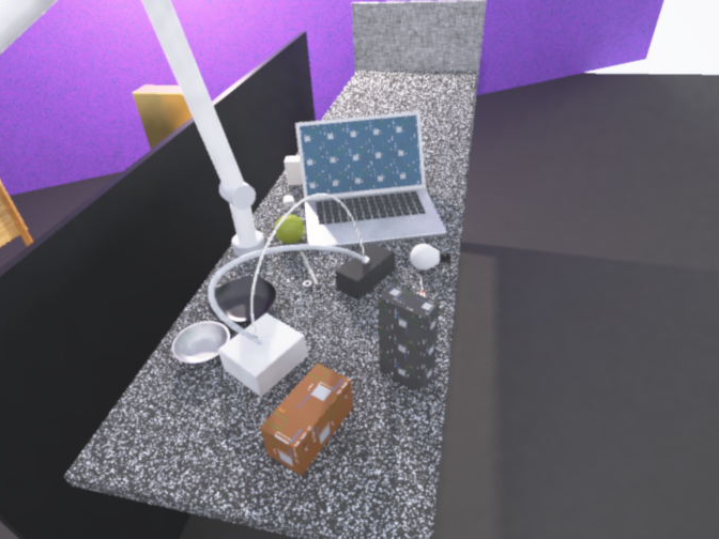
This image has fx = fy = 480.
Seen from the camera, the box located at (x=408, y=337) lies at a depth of 71.5 centimeters.
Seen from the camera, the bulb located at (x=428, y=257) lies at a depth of 98.8 centimeters.
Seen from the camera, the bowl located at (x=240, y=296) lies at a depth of 97.4 centimeters.
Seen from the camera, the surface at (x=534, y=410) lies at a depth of 179.1 centimeters.
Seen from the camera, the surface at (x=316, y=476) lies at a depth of 67.2 centimeters.
